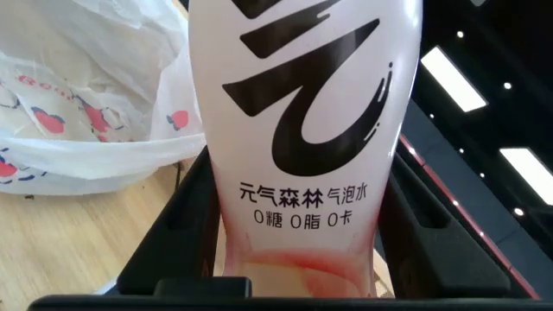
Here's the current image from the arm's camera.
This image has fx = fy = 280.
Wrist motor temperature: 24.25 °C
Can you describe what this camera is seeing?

A white bottle with large black lettering and a pinkish lower part fills the middle of the view, between dark gripper fingers. To the left, a white plastic bag with red fruit prints sits on a light wood surface. A dark ceiling with bright lights shows on the right.

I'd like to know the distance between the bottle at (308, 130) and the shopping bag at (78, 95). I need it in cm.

40.4

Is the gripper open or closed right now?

Open around a bottle

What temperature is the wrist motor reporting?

The wrist motor is reporting 24.25 °C.

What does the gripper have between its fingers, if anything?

It has a white and pinkish drink bottle with black Chinese writing between its fingers.

